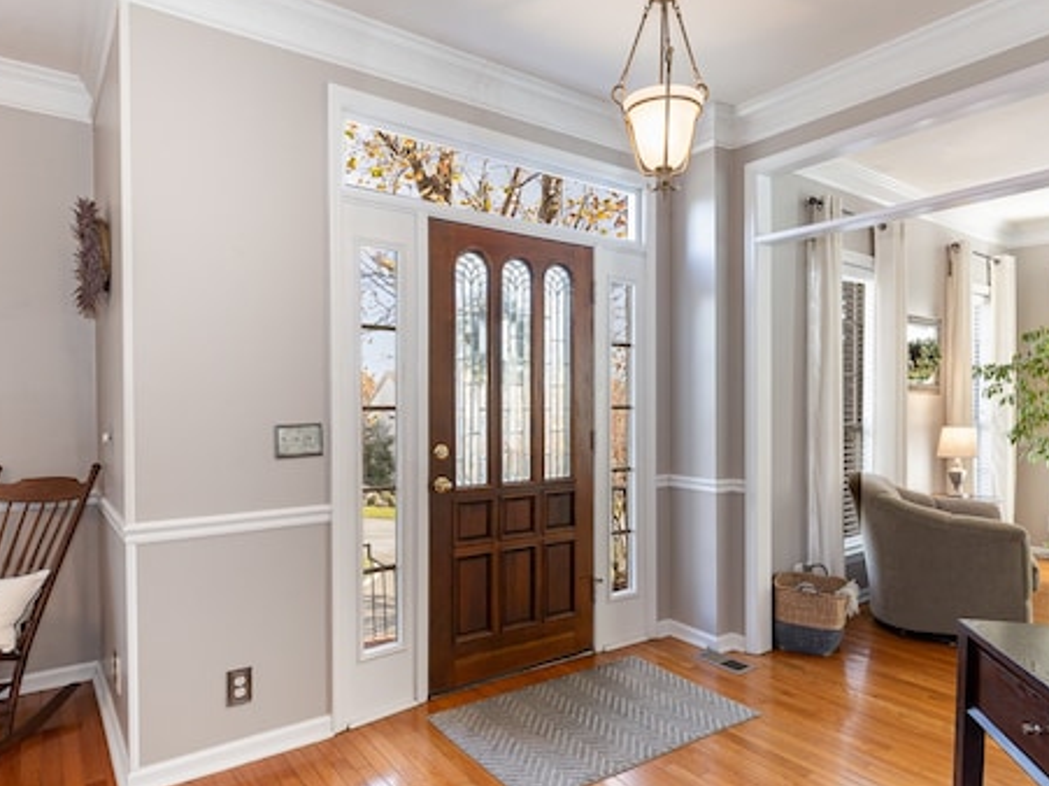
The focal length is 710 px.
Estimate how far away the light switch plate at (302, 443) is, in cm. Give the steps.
Edge pixels: (273, 441), (324, 441)
Actual size ≈ 19.6 cm
Size in the image = 324 - 273 = 51 px
Depth = focal length * actual size / size in the image = 710 * 19.6 / 51 = 272.9 cm
